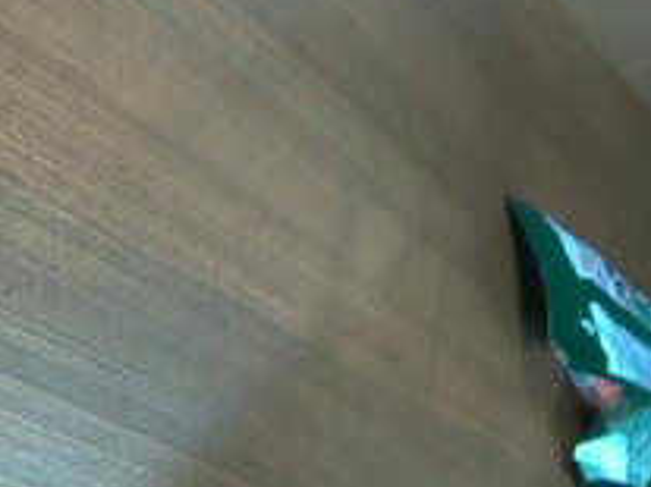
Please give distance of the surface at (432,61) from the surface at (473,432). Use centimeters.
about 24.2 cm
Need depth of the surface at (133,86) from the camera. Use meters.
about 0.470 m
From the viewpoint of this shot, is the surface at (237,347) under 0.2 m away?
no
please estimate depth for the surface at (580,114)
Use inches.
about 35.8 in
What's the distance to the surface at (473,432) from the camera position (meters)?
about 0.689 m
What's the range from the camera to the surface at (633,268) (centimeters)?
about 95.8 cm
